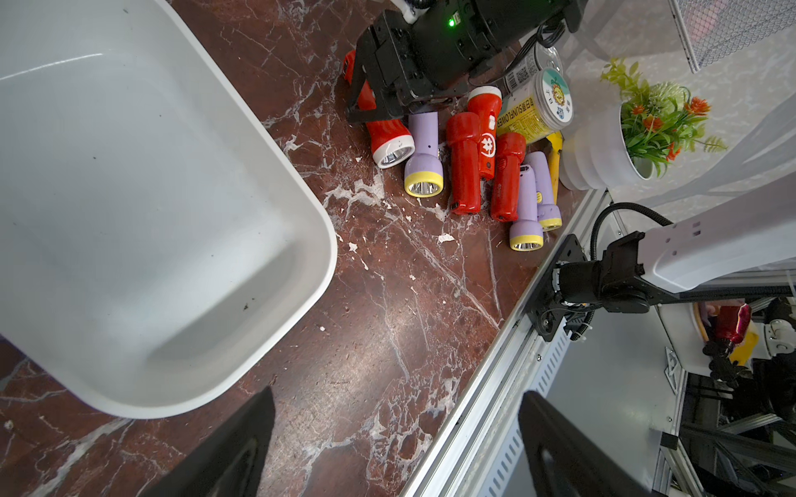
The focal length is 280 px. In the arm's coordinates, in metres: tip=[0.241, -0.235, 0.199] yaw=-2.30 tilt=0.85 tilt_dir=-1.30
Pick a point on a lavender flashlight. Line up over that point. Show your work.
Lavender flashlight: pixel (424, 166)
Going straight down, the gripper lands at: (288, 347)
Offset right in the image: about 0.122 m
Offset up in the image: about 0.177 m
Image right, in the arm's axes = (cos(yaw), sin(yaw)) = (cos(-2.30), sin(-2.30)) = (-0.666, -0.746)
Image up, in the arm's axes = (-sin(yaw), cos(yaw)) = (0.746, -0.666)
Move = offset right * image right + offset up * image up = 0.122 * (-0.666, -0.746) + 0.177 * (0.746, -0.666) = (0.051, -0.209) m
New position = tip + move = (0.241, -0.235) + (0.051, -0.209) = (0.292, -0.444) m
Distance to move = sqrt(0.051^2 + (-0.209)^2) = 0.215 m
Already lined up (within 0.02 m)? 0.215 >= 0.02, so no
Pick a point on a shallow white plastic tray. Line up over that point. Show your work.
Shallow white plastic tray: pixel (170, 245)
Going straight down, the gripper lands at: (288, 347)
Offset right in the image: about -0.095 m
Offset up in the image: about 0.076 m
Image right, in the arm's axes = (cos(yaw), sin(yaw)) = (cos(-2.30), sin(-2.30)) = (-0.666, -0.746)
Image up, in the arm's axes = (-sin(yaw), cos(yaw)) = (0.746, -0.666)
Move = offset right * image right + offset up * image up = -0.095 * (-0.666, -0.746) + 0.076 * (0.746, -0.666) = (0.120, 0.020) m
New position = tip + move = (0.241, -0.235) + (0.120, 0.020) = (0.361, -0.215) m
Distance to move = sqrt(0.120^2 + 0.020^2) = 0.122 m
Already lined up (within 0.02 m)? 0.122 >= 0.02, so no
